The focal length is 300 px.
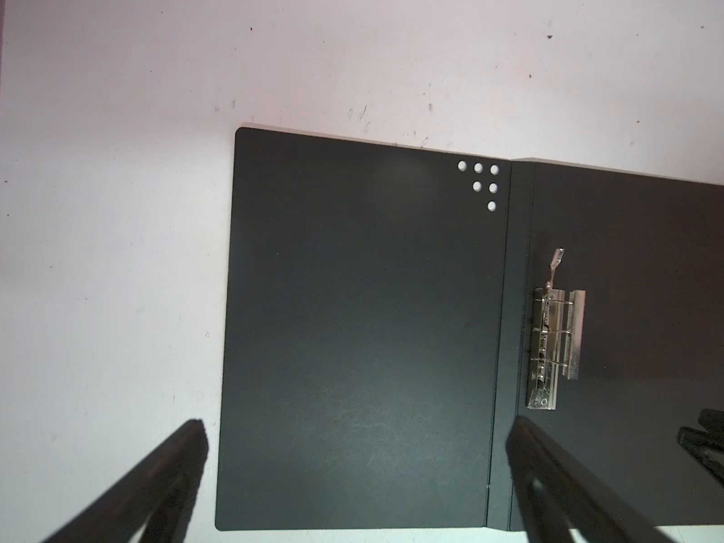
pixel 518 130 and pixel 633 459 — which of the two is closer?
pixel 518 130

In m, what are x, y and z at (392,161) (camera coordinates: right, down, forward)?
(0.025, -0.087, 0.258)

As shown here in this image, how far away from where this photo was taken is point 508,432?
27.9 centimetres

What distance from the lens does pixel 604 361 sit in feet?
0.952

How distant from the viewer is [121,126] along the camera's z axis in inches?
9.01

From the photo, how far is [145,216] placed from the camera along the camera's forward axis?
0.765 ft

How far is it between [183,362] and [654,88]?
47.8 cm

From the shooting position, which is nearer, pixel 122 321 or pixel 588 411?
pixel 122 321

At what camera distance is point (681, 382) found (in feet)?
0.991

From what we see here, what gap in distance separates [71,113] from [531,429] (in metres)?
0.341

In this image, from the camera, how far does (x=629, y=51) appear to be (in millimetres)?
288

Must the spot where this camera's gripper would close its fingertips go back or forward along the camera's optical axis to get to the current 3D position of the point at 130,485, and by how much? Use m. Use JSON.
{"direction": "back", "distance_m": 0.029}

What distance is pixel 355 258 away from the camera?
256mm

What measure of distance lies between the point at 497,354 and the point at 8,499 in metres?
0.407

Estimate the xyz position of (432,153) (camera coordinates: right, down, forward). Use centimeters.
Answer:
(6.0, -9.5, 26.2)

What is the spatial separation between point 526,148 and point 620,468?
29.1 centimetres

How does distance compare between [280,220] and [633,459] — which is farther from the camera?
[633,459]

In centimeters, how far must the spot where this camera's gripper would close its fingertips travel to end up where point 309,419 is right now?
17.8

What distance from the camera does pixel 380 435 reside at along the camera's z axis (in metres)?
0.263

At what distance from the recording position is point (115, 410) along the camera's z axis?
23.4 cm

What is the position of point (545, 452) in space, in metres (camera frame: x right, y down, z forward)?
(0.047, 0.043, 0.081)

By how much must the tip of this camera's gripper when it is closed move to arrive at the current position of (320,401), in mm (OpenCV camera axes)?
(-31, 52, 161)

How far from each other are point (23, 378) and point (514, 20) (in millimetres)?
490

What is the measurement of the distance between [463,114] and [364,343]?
20.4 cm

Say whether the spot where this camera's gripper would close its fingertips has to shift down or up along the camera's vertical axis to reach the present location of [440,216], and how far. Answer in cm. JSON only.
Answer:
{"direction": "up", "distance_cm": 9.4}
